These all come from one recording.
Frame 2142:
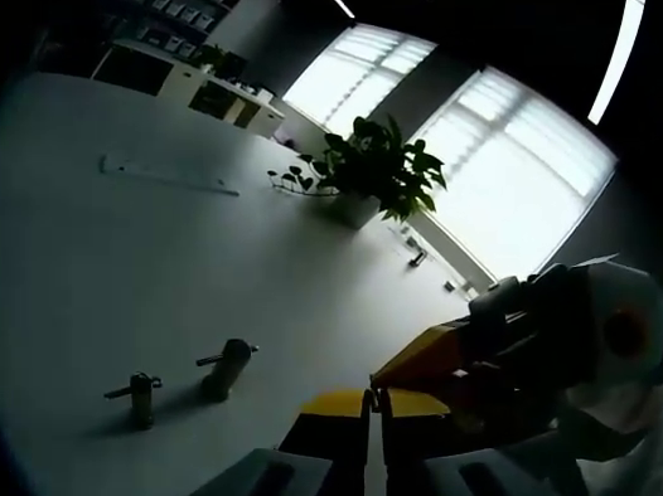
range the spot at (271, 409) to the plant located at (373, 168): 0.69 m
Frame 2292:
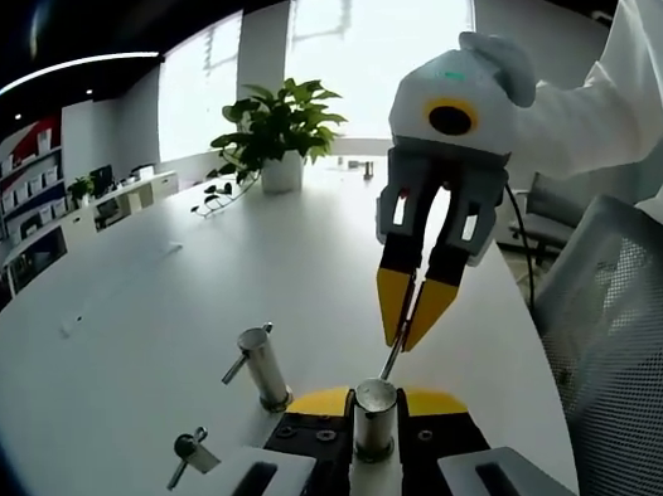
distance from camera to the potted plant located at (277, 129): 0.71 m
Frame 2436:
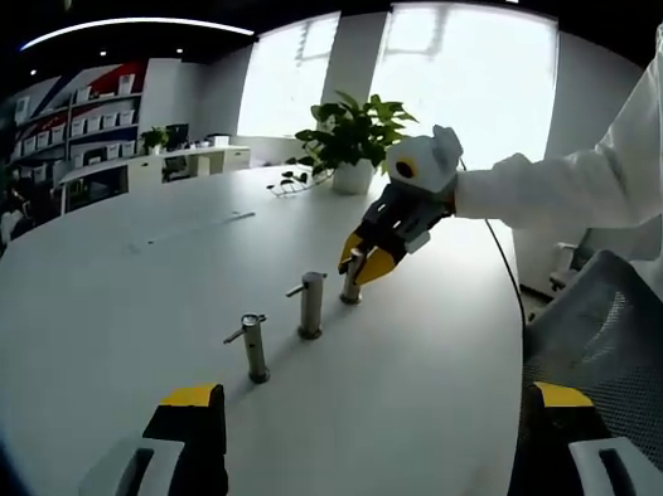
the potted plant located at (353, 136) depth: 0.81 m
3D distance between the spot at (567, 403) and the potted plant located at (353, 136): 0.86 m
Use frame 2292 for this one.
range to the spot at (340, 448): 0.06 m
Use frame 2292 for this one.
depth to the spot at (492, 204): 0.14 m
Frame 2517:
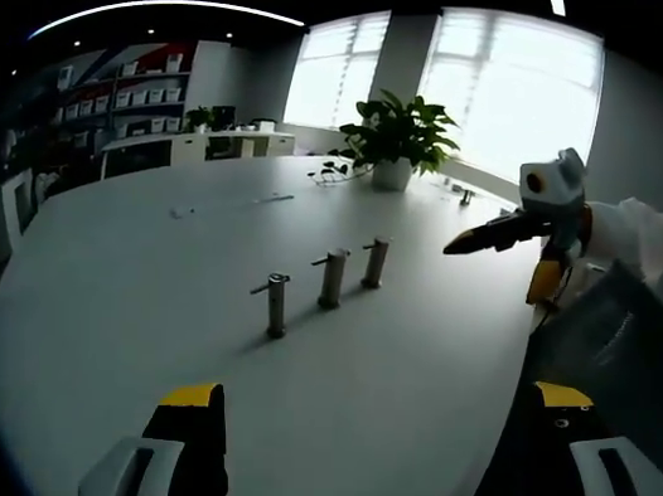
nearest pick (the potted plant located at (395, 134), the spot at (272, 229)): the spot at (272, 229)
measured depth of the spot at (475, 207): 1.00 m
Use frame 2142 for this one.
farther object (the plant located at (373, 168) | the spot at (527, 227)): the spot at (527, 227)
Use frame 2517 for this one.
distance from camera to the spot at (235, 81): 4.38 m
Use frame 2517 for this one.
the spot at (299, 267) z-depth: 0.36 m
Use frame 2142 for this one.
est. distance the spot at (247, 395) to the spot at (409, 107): 2.95 m
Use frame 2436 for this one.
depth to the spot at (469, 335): 0.27 m
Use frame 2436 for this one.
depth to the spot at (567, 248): 1.30 m
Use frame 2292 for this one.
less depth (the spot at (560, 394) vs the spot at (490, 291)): the spot at (560, 394)
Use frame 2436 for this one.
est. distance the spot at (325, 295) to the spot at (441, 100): 2.44 m
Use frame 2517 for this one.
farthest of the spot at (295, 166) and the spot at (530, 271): the spot at (295, 166)
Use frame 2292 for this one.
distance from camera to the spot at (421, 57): 1.77 m
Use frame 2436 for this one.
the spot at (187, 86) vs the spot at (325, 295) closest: the spot at (325, 295)
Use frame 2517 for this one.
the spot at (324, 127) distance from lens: 3.43 m
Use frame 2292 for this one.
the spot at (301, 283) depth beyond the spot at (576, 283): 0.13 m
